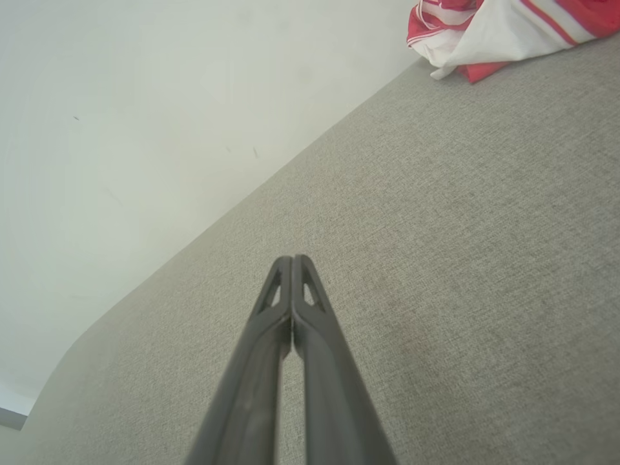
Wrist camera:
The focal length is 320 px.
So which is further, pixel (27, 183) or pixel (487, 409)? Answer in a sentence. Of the pair pixel (27, 183) and pixel (487, 409), the one farther out is pixel (27, 183).
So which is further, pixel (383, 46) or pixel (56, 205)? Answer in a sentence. Of the pair pixel (383, 46) and pixel (56, 205), the one farther out is pixel (56, 205).
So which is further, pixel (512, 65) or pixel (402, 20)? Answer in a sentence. Of the pair pixel (512, 65) and pixel (402, 20), the one farther out is pixel (402, 20).
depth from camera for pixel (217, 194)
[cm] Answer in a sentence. The distance between the lens and pixel (217, 194) is 65.4 centimetres.
